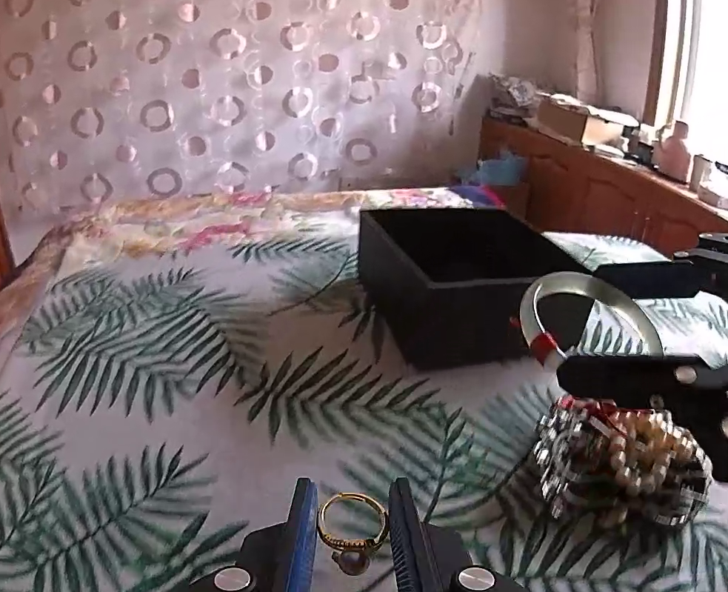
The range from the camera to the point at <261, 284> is 34 cm.
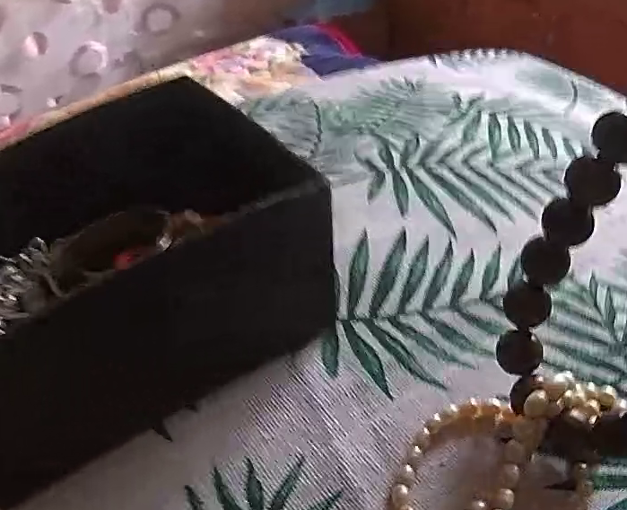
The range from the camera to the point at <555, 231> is 12 cm.
